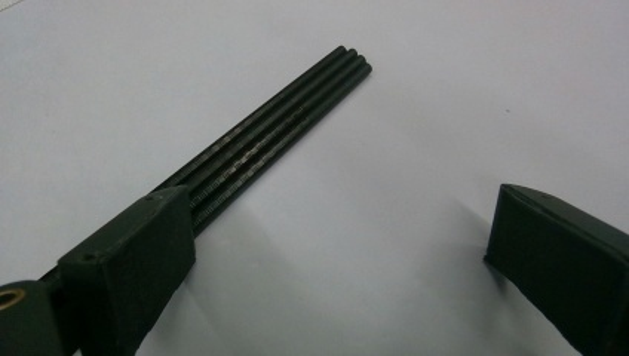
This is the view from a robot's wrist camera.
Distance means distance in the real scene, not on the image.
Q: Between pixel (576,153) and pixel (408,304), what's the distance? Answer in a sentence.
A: They're about 82 mm apart.
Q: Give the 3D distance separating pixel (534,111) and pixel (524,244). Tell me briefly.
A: Best guess: 71 mm.
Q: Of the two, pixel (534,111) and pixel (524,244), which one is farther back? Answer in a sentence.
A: Pixel (534,111) is further.
